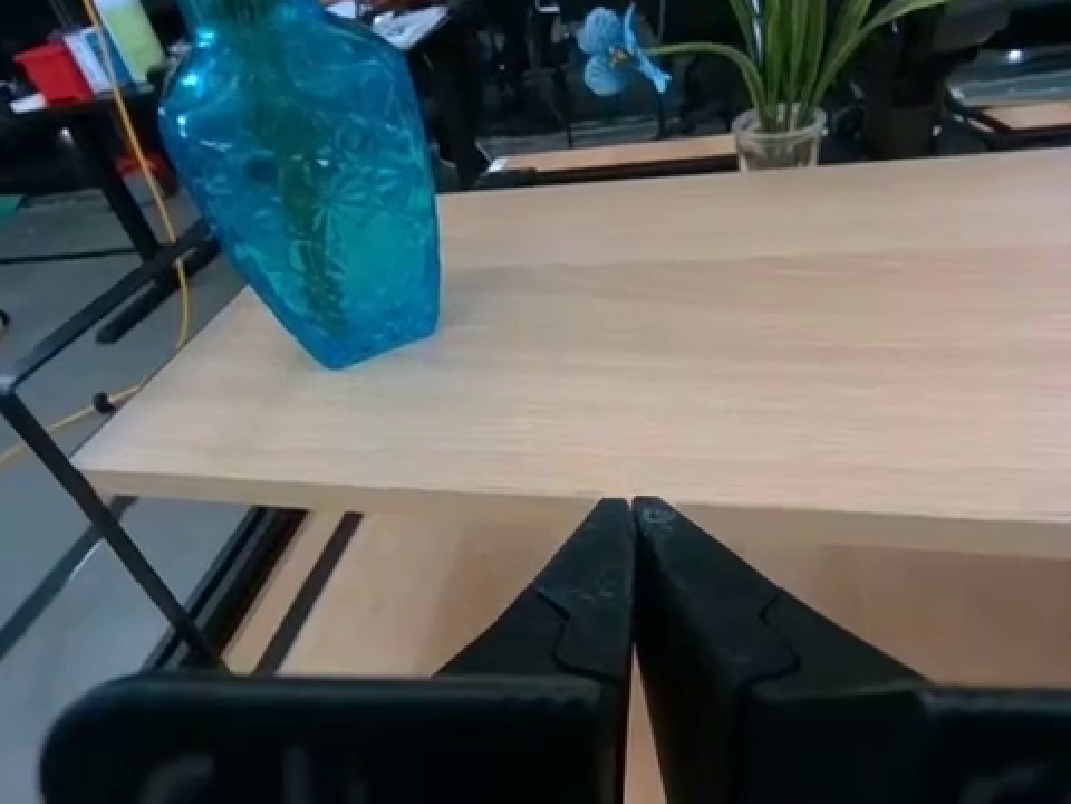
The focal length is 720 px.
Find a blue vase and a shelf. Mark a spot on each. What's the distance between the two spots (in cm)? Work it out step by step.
Blue vase: pixel (309, 190), depth ≈ 20.6 cm
Shelf: pixel (824, 336), depth ≈ 21.5 cm
Difference across the image ≈ 15.6 cm
Depth difference = 21.5 − 20.6 = 0.9 cm
Total distance = √(difference across the image² + depth difference²) = √(15.6² + 0.9²) = 15.6 cm
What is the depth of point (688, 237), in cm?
27.8
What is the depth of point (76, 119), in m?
2.088
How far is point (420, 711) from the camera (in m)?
0.035
